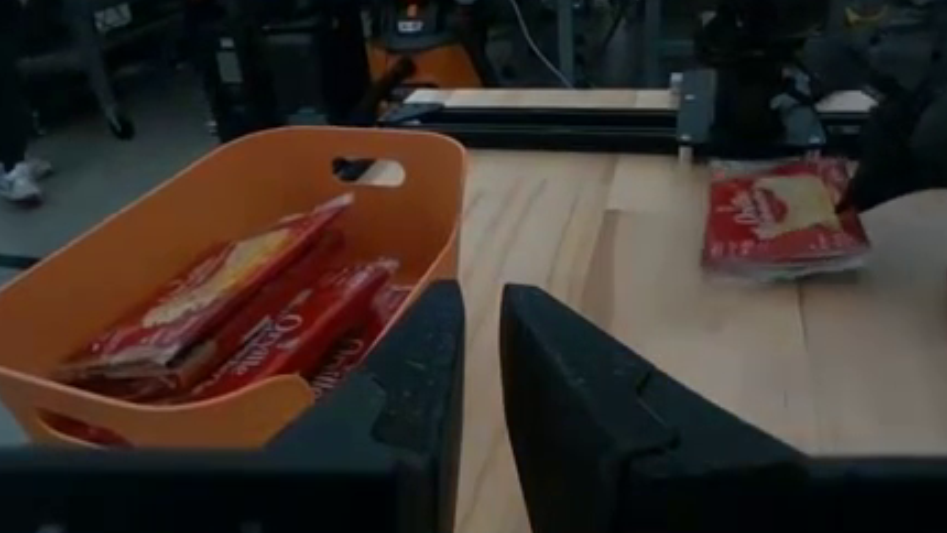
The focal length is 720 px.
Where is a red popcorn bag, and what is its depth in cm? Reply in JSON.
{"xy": [780, 234], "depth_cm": 52.5}
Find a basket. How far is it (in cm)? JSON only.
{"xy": [260, 179], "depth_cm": 53.2}
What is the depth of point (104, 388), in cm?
36.2
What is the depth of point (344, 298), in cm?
40.7
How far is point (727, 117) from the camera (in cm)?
66.1
